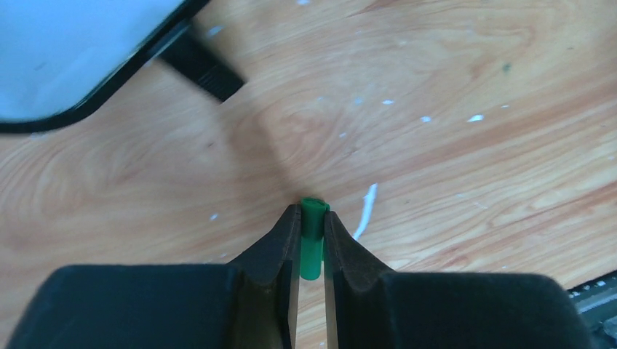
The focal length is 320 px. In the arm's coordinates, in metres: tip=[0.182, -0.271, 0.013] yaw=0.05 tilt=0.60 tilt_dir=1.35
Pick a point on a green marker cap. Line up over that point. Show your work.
Green marker cap: at (313, 240)
Going straight down, the gripper lands at: (311, 213)
Error right in the picture ≈ 0.000 m
Error up in the picture ≈ -0.010 m
Picture right, in the arm's axes = (cos(yaw), sin(yaw)) = (cos(0.05), sin(0.05)) = (0.999, 0.050)
Picture up, in the arm's axes = (-sin(yaw), cos(yaw)) = (-0.050, 0.999)
Move = error right · picture right + error up · picture up = 0.000 · (0.999, 0.050) + (-0.010) · (-0.050, 0.999) = (0.001, -0.010) m
Goal = tip + move = (0.182, -0.271) + (0.001, -0.010) = (0.183, -0.281) m
Distance to move = √(0.001² + (-0.010)²) = 0.010 m
Lined up before the move (within 0.02 m)? 0.010 < 0.02, so yes
